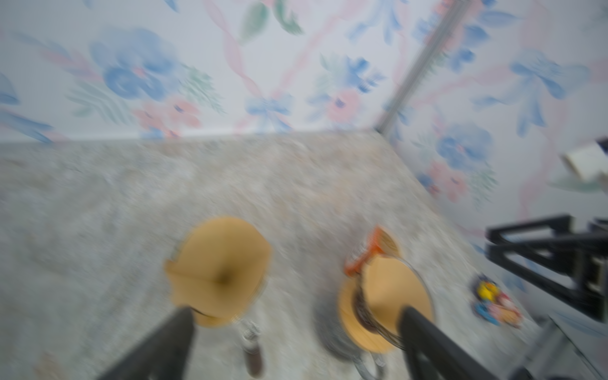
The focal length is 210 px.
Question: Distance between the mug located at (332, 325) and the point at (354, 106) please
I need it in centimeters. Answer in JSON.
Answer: {"value_cm": 67.8}

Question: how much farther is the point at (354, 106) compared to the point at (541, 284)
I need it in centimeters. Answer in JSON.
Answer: {"value_cm": 58.0}

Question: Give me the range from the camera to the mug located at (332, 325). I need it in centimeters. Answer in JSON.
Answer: {"value_cm": 33.9}

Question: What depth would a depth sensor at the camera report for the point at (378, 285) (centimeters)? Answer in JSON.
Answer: {"value_cm": 31.5}

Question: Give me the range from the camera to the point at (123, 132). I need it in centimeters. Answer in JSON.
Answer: {"value_cm": 51.7}

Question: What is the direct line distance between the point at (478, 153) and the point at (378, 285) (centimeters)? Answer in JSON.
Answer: {"value_cm": 58.2}

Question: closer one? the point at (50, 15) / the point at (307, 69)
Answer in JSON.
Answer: {"value": "point at (50, 15)"}

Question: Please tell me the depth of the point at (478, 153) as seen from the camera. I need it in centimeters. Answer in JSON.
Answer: {"value_cm": 63.8}

